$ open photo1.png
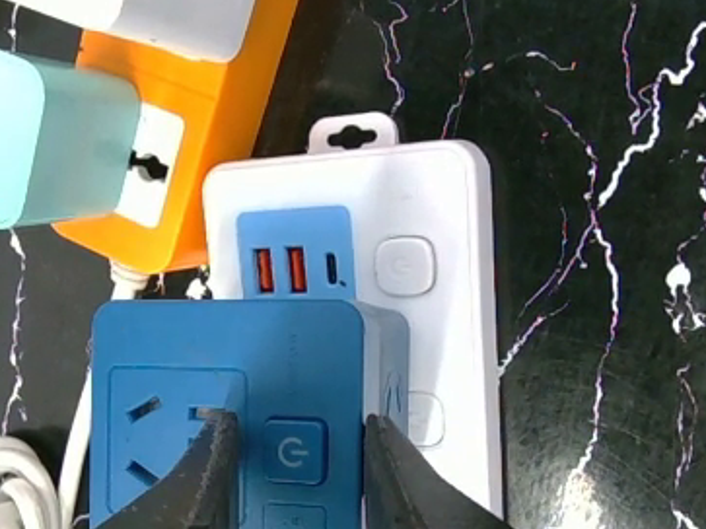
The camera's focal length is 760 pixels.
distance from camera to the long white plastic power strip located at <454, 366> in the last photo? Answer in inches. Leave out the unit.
7.9

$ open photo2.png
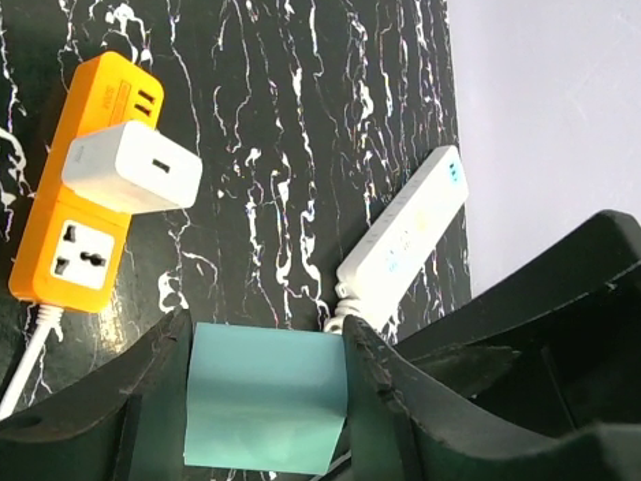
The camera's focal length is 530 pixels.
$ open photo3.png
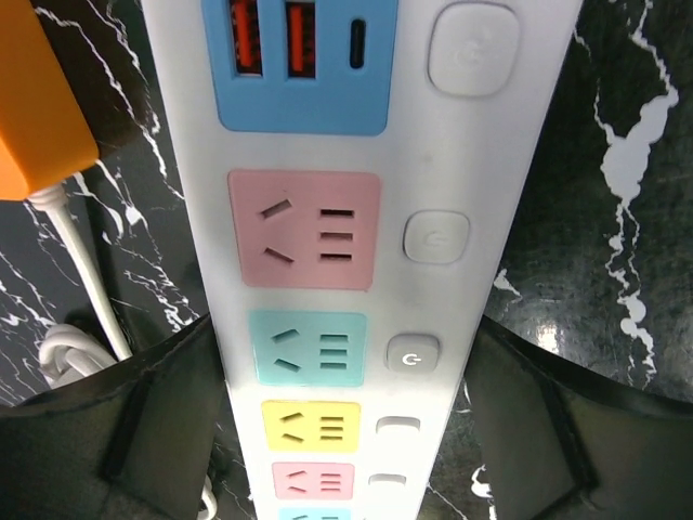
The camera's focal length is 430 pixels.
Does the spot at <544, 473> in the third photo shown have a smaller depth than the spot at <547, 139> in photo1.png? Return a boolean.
True

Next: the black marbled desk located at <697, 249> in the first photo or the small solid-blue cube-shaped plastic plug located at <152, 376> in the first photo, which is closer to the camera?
small solid-blue cube-shaped plastic plug

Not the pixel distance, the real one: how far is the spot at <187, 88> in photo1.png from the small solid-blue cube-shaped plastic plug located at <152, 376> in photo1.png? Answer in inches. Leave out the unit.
3.7

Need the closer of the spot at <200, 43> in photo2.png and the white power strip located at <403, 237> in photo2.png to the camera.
spot at <200, 43> in photo2.png

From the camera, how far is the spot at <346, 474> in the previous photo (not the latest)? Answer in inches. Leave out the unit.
22.0

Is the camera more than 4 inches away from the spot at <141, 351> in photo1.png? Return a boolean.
True

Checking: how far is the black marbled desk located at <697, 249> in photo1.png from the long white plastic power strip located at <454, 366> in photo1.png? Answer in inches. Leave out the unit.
2.8

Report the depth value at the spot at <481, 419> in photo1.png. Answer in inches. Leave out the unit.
7.9

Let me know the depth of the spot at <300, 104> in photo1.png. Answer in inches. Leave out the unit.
9.3

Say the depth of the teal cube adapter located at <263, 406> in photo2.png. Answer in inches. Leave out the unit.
5.3

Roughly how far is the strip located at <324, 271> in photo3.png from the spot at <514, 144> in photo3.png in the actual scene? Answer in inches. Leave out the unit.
2.0

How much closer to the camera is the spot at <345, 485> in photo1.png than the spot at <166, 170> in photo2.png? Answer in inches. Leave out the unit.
5.6

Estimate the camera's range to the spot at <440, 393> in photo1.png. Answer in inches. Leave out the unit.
7.9

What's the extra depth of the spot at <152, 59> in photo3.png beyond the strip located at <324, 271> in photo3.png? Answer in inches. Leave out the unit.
1.1

